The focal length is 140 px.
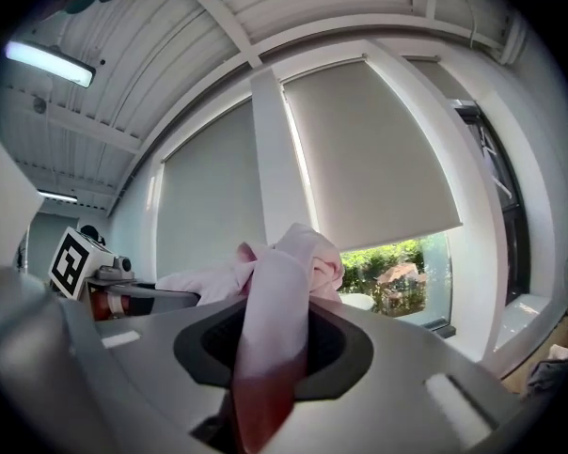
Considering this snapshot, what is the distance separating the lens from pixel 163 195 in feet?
4.476

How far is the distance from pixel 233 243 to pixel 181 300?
31.96 inches

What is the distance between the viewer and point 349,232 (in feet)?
2.218

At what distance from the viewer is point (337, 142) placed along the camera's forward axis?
73.7cm

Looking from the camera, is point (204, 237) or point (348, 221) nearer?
point (348, 221)

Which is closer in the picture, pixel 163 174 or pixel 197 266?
pixel 197 266

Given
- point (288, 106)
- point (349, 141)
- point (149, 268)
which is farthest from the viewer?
point (149, 268)

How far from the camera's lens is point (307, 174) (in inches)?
28.64

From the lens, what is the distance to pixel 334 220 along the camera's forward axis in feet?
2.322

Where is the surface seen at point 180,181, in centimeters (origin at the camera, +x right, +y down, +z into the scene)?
(-108.6, -47.6, 124.4)

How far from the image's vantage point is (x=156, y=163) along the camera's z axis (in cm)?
141.8

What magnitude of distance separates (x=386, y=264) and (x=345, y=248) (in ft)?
1.168

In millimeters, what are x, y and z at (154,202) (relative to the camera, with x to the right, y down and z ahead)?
(-1603, -304, 1370)

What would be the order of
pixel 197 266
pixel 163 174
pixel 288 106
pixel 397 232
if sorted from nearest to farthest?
pixel 397 232
pixel 288 106
pixel 197 266
pixel 163 174

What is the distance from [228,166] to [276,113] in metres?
0.524

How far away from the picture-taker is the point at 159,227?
51.65 inches

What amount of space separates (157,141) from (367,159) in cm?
244.5

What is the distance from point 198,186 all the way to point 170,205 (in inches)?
19.93

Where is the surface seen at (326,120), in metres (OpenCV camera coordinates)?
(0.280, -0.678, 0.769)

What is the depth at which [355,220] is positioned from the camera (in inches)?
26.47

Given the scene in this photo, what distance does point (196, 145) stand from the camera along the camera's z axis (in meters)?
1.238

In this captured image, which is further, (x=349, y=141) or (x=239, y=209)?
(x=239, y=209)

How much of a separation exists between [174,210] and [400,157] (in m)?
1.853
